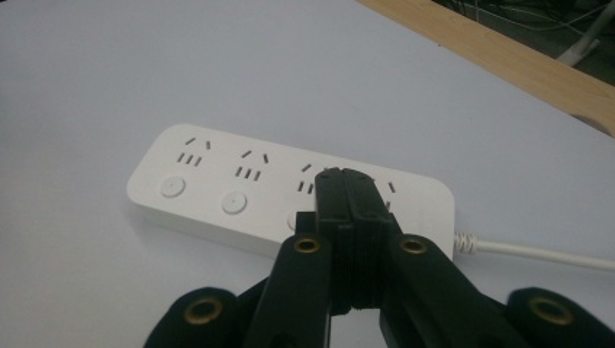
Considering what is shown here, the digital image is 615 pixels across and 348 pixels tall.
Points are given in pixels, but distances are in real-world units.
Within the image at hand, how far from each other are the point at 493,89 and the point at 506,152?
0.073 metres

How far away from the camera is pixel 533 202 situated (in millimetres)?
225

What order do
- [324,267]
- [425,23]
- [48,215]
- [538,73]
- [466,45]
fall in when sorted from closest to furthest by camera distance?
[324,267] → [48,215] → [538,73] → [466,45] → [425,23]

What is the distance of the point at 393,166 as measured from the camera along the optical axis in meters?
0.243

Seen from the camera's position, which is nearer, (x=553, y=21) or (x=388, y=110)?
(x=388, y=110)

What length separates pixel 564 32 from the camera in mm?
1313

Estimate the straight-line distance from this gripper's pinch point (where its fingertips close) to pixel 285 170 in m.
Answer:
0.095

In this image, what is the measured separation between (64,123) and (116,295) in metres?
0.167

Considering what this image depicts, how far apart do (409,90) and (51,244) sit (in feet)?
0.993

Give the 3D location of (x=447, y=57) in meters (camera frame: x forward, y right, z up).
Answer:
(0.313, 0.140, 0.116)

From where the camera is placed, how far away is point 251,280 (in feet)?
0.647

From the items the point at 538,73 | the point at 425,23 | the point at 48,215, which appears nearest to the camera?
the point at 48,215

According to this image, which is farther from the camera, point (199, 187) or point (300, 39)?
point (300, 39)

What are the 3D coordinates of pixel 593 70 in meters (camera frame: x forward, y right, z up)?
(1.170, 1.071, 0.386)

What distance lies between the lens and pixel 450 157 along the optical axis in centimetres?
24.7

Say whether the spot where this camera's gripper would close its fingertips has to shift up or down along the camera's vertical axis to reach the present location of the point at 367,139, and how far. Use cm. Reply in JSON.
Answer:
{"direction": "up", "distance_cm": 3.4}

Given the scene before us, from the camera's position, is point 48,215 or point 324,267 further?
point 48,215

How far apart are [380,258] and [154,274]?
17.6 centimetres

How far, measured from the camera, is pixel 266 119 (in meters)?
0.269

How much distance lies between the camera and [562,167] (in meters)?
0.242

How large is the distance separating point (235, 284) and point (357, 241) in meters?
0.145

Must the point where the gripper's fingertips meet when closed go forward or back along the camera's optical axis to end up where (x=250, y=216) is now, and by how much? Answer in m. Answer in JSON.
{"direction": "forward", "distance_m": 0.075}

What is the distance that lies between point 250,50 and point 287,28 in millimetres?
53

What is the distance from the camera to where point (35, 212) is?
22.4 centimetres

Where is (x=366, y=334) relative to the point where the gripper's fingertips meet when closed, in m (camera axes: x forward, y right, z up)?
(0.068, 0.025, -0.086)

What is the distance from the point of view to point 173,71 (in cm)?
30.4

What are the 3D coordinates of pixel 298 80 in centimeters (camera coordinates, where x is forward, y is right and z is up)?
(29.6, -0.8, 8.8)
